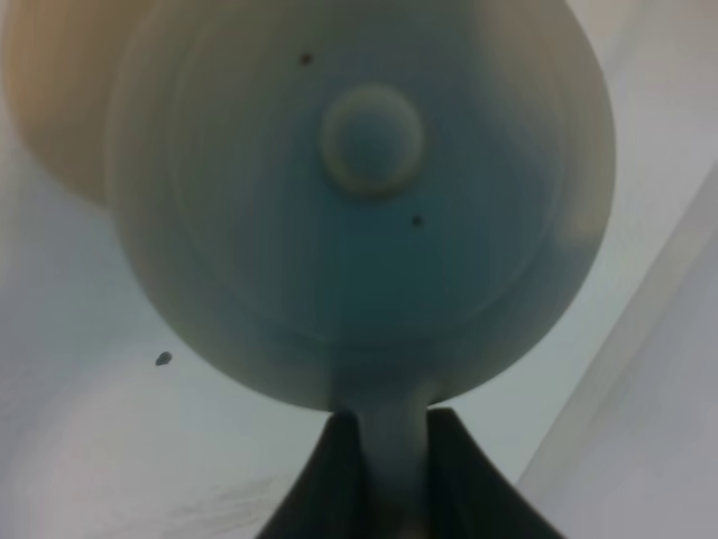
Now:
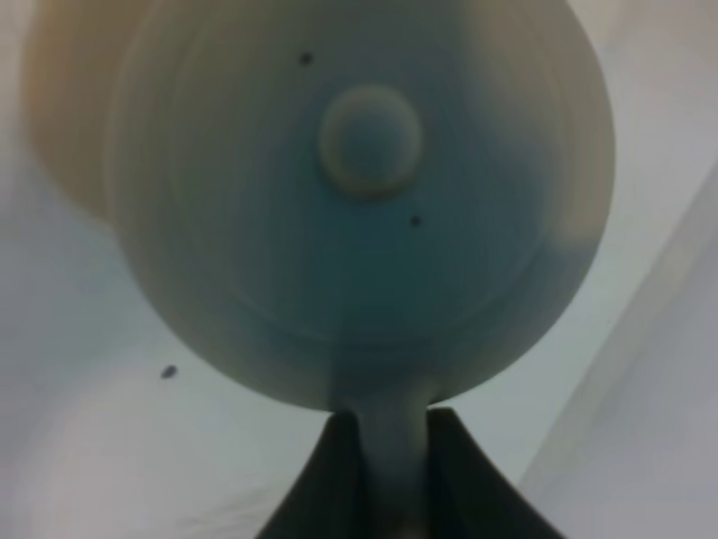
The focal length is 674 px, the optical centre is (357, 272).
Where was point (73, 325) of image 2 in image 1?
[65, 311]
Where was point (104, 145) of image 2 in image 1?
[94, 126]
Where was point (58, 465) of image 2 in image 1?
[52, 454]
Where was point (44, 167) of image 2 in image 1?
[33, 149]
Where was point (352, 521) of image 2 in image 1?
on the gripper
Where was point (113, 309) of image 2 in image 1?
[106, 296]
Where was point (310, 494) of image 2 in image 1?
on the gripper
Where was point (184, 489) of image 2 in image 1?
[181, 479]
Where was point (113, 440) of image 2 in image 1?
[108, 429]
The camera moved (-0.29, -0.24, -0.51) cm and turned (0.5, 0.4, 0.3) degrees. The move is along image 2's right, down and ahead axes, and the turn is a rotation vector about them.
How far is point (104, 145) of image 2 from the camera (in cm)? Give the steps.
In image 1: (94, 126)
Lens distortion: small
Corrected for the turn = (94, 126) rotated by (-0.5, -0.4, -0.3) degrees = (88, 133)
Disparity in x = 88 - 104 = -16 px
Pixels from centre = 88 - 357 = -269 px
Depth = (focal length · move right - pixels from centre · move ahead) / disparity = (674 · (-0.29) - (-269) · (-0.51)) / (-16) = (-195.46 - 137.19) / (-16) = -332.65 / (-16) = 20.8 cm
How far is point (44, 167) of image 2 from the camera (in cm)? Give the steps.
In image 1: (33, 149)
Lens distortion: small
Corrected for the turn = (33, 149) rotated by (-0.5, -0.4, -0.3) degrees = (27, 156)
Disparity in x = 27 - 44 = -17 px
Pixels from centre = 27 - 357 = -330 px
Depth = (focal length · move right - pixels from centre · move ahead) / disparity = (674 · (-0.29) - (-330) · (-0.51)) / (-17) = (-195.46 - 168.3) / (-17) = -363.76 / (-17) = 21.4 cm
